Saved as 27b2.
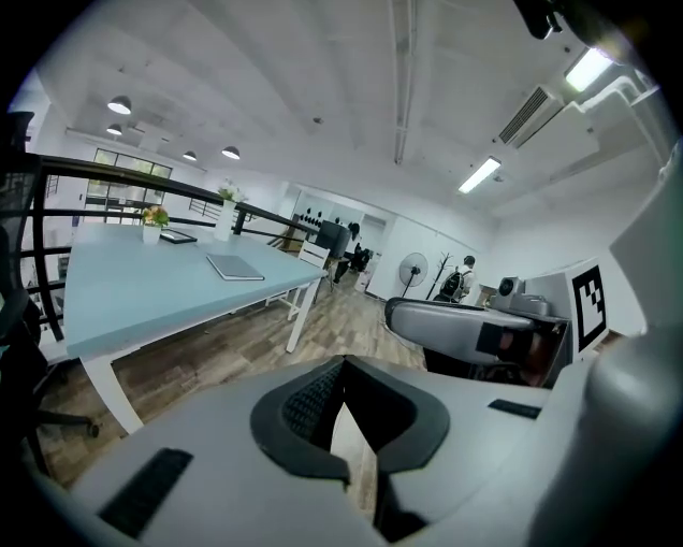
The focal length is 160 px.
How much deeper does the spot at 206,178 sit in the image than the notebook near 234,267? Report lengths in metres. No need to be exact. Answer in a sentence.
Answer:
It's 3.9 m farther away.
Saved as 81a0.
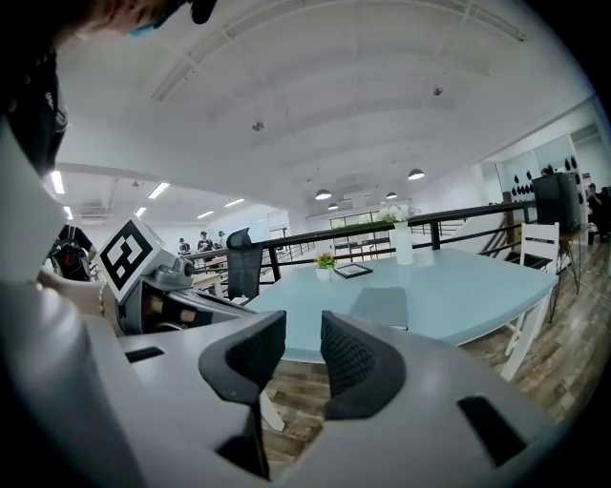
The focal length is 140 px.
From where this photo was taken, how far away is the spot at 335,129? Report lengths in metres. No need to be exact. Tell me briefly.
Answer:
Maybe 3.0 m.
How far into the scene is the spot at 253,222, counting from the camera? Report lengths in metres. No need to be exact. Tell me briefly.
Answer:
5.8 m, roughly.
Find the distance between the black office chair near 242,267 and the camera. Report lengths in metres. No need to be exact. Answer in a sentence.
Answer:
The depth is 1.2 m.
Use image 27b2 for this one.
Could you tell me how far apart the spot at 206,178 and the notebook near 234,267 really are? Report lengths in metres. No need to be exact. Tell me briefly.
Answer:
Looks like 7.0 m.
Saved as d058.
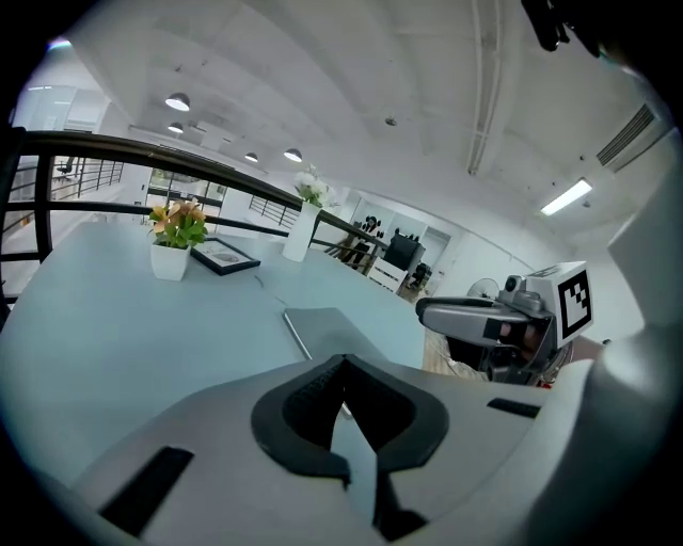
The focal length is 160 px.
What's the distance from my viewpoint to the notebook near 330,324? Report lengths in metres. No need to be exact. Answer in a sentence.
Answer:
It's 0.3 m away.
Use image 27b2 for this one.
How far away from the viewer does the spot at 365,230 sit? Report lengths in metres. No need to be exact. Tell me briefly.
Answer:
5.1 m.
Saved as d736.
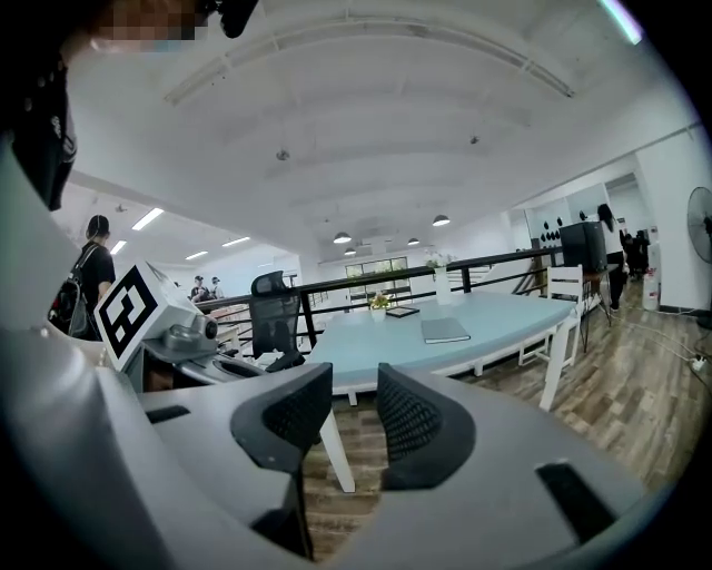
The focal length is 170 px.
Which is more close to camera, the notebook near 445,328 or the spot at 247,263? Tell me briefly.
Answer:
Closer: the notebook near 445,328
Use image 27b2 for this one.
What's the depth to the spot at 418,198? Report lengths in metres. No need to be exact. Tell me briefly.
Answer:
3.5 m.
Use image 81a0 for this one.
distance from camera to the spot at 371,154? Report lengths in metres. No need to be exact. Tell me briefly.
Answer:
About 4.0 m.
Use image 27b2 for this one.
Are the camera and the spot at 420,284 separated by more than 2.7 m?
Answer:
Yes
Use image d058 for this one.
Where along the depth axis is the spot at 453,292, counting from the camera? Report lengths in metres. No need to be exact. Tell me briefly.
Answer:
About 3.0 m.
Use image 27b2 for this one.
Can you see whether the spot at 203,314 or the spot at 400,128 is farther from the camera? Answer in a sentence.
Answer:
The farther one is the spot at 400,128.
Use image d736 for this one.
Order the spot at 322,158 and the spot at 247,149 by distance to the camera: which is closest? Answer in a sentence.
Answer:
The spot at 247,149 is nearer.
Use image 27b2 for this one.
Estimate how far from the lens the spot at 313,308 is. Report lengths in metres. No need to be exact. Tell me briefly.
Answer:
Around 2.2 m.
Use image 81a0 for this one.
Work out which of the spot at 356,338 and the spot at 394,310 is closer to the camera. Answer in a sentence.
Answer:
The spot at 356,338 is closer.
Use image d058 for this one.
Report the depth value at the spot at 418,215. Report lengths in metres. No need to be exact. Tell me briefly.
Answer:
Depth: 4.2 m.
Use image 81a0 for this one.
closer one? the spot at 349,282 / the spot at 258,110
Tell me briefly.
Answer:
Should be the spot at 349,282.
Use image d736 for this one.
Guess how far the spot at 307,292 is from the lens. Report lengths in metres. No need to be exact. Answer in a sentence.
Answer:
It's about 1.3 m away.
